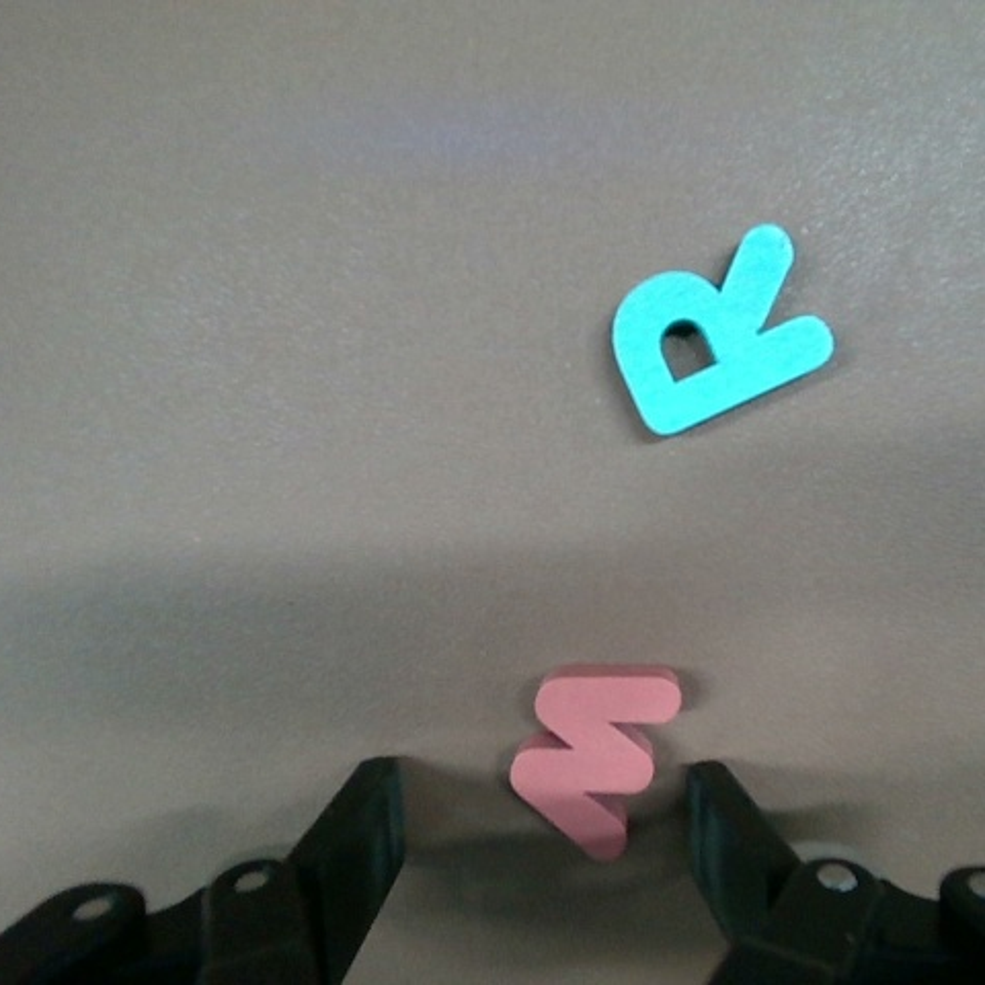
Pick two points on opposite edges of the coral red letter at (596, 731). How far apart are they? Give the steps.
Physical span: about 3.3 cm
Edges: (559, 830), (621, 667)
Span in the image = sqrt((621 - 559)^2 + (830 - 667)^2) = 174 px
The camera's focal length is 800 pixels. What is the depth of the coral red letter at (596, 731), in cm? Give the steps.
Depth = focal length * physical span / span in the image = 800 * 3.3 / 174 = 15.2 cm
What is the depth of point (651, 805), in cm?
15.1
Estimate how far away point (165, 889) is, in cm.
15.9
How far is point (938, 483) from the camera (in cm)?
14.1
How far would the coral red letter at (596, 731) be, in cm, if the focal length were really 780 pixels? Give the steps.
Depth = focal length * physical span / span in the image = 780 * 3.3 / 174 = 14.8 cm
